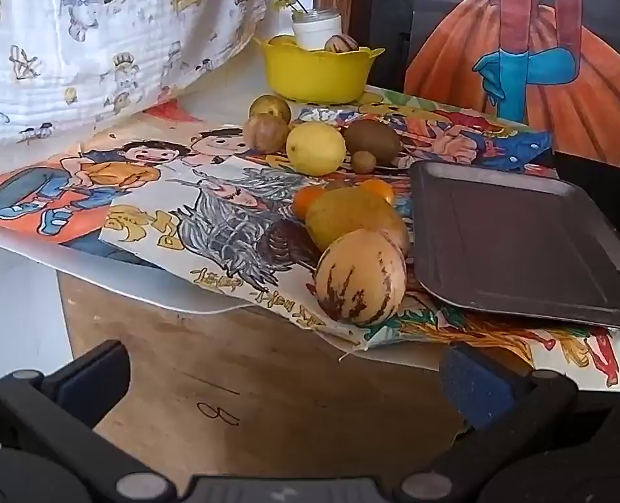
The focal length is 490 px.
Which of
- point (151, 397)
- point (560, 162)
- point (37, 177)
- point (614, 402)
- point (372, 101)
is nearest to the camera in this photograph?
point (614, 402)

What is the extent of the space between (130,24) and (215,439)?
0.459 metres

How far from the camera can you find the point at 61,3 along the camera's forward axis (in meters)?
0.342

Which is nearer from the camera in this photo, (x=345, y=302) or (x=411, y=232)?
(x=345, y=302)

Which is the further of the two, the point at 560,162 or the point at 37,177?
the point at 560,162

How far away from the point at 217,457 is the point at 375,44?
944 millimetres

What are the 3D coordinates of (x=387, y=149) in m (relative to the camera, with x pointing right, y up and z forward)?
(0.086, 0.112, 0.521)

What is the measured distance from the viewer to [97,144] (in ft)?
1.593

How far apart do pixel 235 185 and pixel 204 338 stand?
15.1 centimetres

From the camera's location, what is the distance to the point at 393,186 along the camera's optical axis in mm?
481

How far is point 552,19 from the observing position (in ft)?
3.025

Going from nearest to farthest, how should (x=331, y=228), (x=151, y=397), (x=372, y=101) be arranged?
(x=331, y=228) → (x=151, y=397) → (x=372, y=101)

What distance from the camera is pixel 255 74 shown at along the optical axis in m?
0.823

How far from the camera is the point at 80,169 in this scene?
42.3cm

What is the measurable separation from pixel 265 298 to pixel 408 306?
0.092m

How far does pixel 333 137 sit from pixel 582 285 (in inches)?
10.60

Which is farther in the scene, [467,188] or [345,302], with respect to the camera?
[467,188]

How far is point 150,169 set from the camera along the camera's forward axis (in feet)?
1.472

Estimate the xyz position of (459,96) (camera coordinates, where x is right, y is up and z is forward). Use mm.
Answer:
(355, 361, 1068)

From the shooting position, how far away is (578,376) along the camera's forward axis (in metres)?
0.232

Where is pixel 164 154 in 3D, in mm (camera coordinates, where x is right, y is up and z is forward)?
(-156, 104, 499)

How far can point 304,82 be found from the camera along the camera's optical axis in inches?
28.87

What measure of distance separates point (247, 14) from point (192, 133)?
0.866 ft
